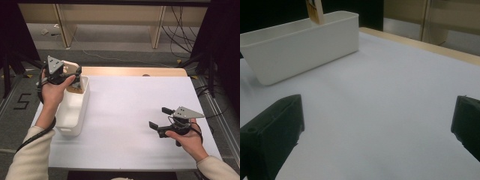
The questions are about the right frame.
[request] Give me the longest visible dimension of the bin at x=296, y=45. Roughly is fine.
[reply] It's 258 mm long.
